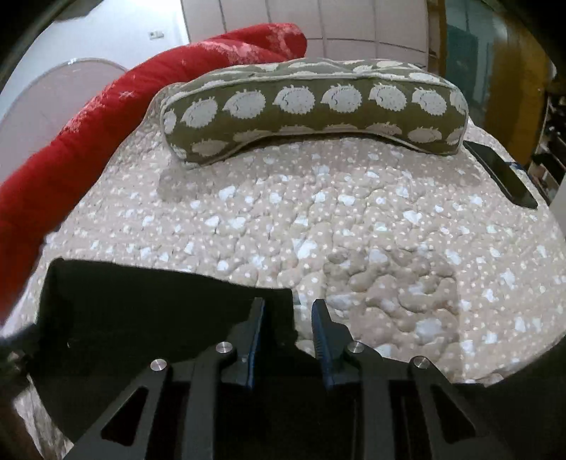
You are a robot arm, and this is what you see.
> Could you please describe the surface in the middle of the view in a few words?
A pale, speckled surface
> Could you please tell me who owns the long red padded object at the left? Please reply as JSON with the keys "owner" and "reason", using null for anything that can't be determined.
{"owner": null, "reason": "The photo does not show who owns it."}
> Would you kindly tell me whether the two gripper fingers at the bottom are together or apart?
Apart
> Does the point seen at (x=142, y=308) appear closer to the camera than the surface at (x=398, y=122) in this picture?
Yes
